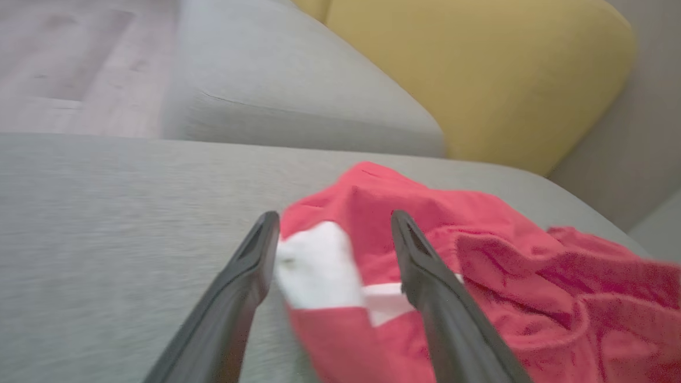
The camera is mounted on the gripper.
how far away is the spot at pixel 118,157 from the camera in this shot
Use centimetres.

Looks like 20.0cm.

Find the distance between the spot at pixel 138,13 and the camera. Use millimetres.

Depth: 1665mm.

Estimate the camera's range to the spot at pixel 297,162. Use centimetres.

The spot at pixel 297,162 sits about 27.8cm away.

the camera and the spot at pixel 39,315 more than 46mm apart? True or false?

true

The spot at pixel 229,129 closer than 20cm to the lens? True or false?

false

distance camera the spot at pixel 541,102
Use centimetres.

58.2cm.

